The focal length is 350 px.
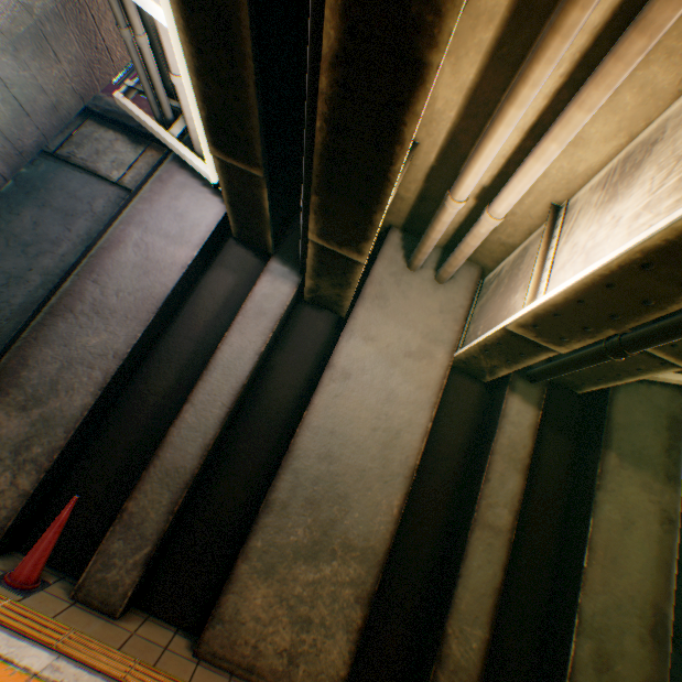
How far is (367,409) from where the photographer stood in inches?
177

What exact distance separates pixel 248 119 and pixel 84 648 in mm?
4799

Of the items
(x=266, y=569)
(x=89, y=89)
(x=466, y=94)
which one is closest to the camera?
(x=466, y=94)

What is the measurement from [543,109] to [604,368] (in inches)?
124

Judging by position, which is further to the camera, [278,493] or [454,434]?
[454,434]

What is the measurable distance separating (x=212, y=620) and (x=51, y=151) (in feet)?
24.5

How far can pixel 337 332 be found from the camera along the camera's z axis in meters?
5.15

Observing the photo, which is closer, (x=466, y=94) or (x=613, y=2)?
(x=613, y=2)

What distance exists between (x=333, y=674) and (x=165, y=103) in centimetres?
705

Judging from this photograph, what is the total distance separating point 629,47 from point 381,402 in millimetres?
3748

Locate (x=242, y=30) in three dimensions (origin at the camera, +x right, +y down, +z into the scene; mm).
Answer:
(-715, -2262, 2570)

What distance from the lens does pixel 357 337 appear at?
4.79 metres

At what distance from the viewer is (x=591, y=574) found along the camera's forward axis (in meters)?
4.22

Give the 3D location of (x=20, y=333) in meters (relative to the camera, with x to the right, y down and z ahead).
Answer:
(-4.29, -0.10, 4.70)

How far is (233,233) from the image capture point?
17.4 feet

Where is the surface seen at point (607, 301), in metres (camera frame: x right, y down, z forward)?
(2.11, -0.31, 2.81)

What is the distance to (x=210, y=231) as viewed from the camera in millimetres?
4983

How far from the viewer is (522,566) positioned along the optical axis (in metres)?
4.48

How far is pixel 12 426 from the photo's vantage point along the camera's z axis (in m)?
3.90

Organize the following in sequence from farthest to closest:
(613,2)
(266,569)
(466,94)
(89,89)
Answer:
(89,89)
(266,569)
(466,94)
(613,2)

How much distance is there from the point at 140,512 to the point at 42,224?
4866mm

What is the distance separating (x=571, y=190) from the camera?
381 cm

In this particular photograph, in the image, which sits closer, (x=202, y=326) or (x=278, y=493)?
(x=278, y=493)
